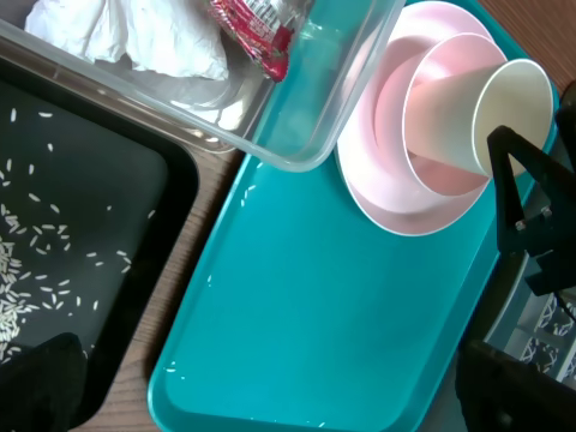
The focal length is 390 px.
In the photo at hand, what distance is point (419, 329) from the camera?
1.319 ft

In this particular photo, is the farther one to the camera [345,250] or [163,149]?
[345,250]

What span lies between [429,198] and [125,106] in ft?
0.859

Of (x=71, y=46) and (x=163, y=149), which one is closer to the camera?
(x=71, y=46)

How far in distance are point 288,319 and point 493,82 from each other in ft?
0.758

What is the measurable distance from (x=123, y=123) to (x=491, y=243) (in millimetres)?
371

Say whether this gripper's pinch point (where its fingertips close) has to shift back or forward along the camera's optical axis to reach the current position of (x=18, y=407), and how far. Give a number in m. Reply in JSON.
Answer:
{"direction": "back", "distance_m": 0.026}

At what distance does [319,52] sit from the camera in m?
0.235

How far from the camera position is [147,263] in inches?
10.06

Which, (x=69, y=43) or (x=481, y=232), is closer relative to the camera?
(x=69, y=43)

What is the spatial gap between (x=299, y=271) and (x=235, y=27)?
0.186 m

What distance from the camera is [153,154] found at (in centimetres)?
24.8

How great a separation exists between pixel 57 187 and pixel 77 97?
0.055m

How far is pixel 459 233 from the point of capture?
1.297ft

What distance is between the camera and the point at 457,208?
0.359 meters

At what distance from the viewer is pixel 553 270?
9.02 inches

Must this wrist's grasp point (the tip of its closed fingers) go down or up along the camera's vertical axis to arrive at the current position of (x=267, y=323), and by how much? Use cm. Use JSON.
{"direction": "down", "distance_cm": 5.3}

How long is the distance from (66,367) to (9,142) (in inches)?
7.16

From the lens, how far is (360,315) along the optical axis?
361mm

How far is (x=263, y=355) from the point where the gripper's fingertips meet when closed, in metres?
0.242

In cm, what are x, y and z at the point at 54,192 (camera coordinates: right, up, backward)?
(-14.0, 1.4, -22.7)

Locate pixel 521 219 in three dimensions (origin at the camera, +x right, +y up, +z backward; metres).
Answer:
(0.146, -0.002, -0.248)

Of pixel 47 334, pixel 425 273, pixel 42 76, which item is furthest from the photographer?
pixel 425 273

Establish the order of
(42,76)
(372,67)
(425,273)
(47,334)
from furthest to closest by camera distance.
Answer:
(425,273) > (47,334) > (42,76) > (372,67)

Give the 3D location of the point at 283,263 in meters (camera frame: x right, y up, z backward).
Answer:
(-0.004, -0.038, -0.311)

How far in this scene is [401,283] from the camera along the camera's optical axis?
1.232ft

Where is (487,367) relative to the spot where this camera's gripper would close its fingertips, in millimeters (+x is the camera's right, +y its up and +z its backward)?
(47, 2, 11)
